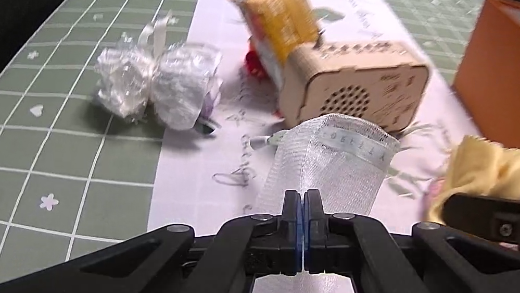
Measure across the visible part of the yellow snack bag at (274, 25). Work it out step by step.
Physical size ≈ 5.8 cm
Opposite edges: (252, 38), (310, 6)
Apparent size = √((310 - 252)² + (38 - 6)²) = 66 px
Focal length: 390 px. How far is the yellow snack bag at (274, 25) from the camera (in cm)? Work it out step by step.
Distance from the camera = focal length · physical size / apparent size = 390 · 5.8 / 66 = 34.3 cm
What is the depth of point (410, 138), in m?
0.344
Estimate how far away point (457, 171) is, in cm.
18.9
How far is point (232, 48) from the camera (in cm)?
41.7
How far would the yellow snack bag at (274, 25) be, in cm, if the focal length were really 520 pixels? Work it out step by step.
Distance from the camera = focal length · physical size / apparent size = 520 · 5.8 / 66 = 45.7 cm
